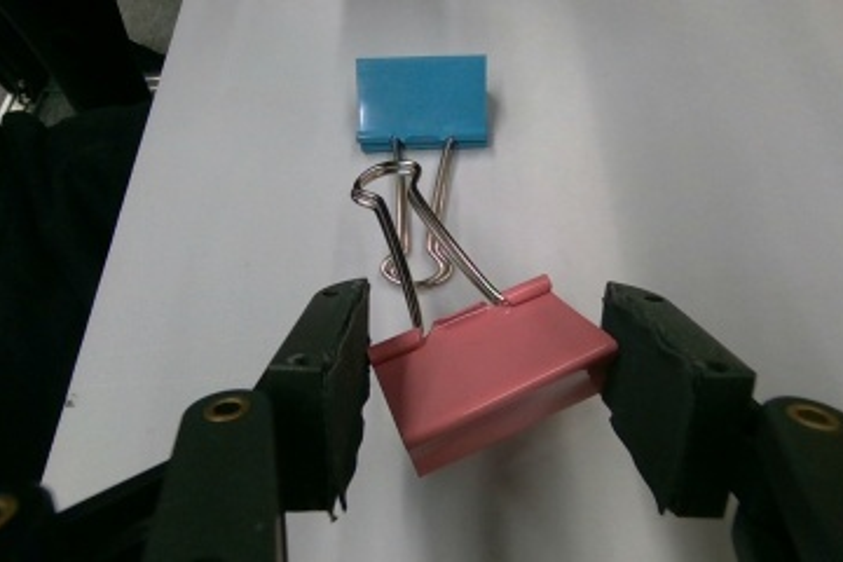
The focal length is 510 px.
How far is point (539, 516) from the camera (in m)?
0.114
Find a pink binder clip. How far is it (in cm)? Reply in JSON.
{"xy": [478, 378], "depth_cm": 7.7}
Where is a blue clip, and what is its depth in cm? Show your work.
Location: (422, 92)
Edges: (360, 105), (486, 100)
Size in pixels = sqrt((486 - 360)**2 + (105 - 100)**2) = 126 px
Real size ~ 4.0 cm
Depth = focal length * real size / size in pixels = 510 * 4.0 / 126 = 16.2 cm
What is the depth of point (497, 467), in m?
0.120
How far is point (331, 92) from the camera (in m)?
0.182
